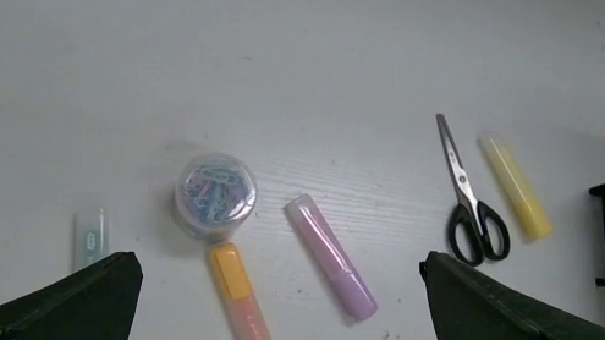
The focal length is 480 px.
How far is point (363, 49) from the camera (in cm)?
48.0
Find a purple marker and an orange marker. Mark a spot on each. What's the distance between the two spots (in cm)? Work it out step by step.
Purple marker: pixel (358, 301), depth ≈ 40.2 cm
Orange marker: pixel (249, 325), depth ≈ 37.2 cm
Gap across the image ≈ 8.9 cm
Depth gap = 40.2 − 37.2 = 3.0 cm
Straight-line distance = √(gap across the image² + depth gap²) = √(8.9² + 3.0²) = 9.4 cm
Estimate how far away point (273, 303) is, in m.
0.393
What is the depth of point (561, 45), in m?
0.568
